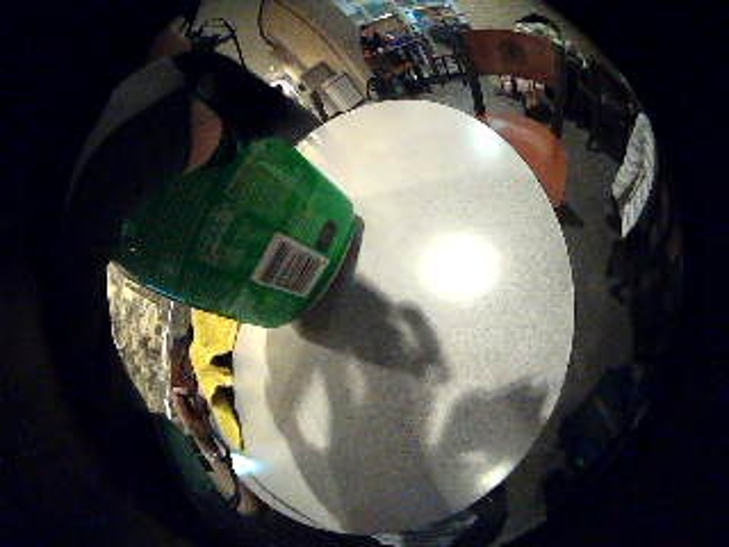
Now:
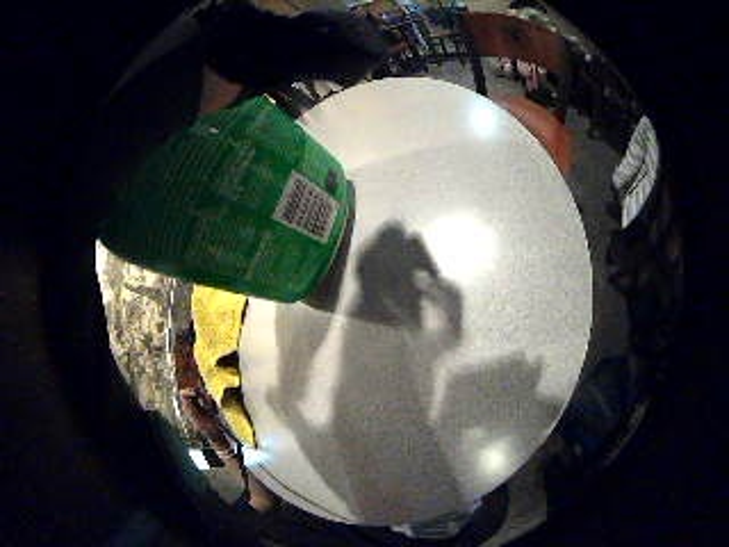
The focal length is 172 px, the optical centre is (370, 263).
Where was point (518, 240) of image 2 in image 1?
[509, 271]
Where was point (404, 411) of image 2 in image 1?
[395, 430]
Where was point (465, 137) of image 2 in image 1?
[463, 169]
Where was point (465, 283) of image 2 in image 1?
[456, 314]
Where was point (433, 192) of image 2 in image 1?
[431, 224]
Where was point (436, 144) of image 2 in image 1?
[435, 177]
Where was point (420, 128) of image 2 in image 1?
[421, 160]
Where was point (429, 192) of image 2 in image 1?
[426, 224]
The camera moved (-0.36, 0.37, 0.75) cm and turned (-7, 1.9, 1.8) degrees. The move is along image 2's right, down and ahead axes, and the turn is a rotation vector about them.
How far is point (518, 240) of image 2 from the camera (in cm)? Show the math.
Match in image 1: (509, 271)
Lens distortion: too large to triangulate
Depth ≈ 6.3 cm
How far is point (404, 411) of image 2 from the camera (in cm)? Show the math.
Match in image 1: (395, 430)
Lens distortion: too large to triangulate
Depth ≈ 6.8 cm
